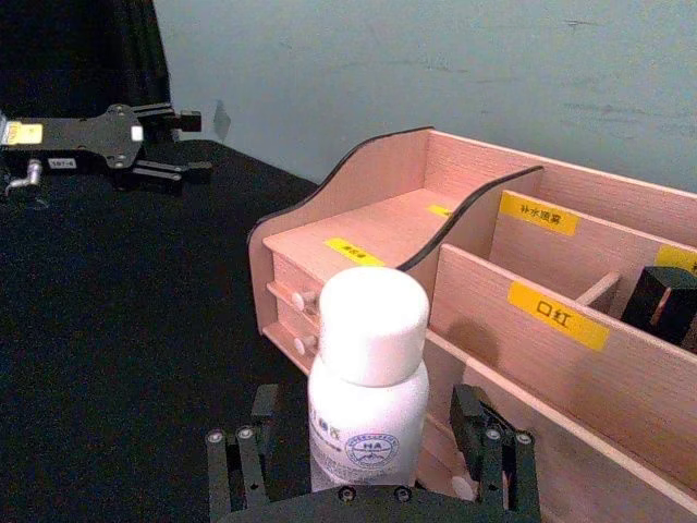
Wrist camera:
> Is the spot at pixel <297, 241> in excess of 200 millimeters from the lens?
Yes
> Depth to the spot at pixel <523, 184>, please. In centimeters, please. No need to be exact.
29 centimeters
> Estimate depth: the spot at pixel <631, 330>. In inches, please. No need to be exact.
7 inches
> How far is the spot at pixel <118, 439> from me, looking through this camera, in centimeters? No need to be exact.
26 centimeters
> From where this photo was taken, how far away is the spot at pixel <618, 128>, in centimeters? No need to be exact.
34 centimeters
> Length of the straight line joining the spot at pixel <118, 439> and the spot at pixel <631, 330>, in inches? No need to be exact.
11 inches
